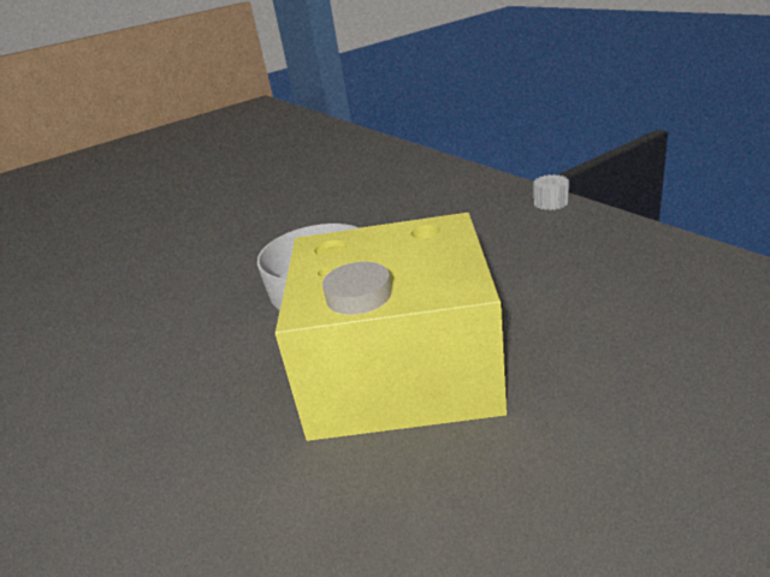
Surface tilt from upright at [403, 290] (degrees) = 90
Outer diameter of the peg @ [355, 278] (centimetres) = 3.4
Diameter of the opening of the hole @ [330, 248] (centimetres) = 1.9
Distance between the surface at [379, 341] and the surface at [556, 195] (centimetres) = 28.2
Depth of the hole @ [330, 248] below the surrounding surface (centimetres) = 0.4
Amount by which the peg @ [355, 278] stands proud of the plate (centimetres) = 1.0
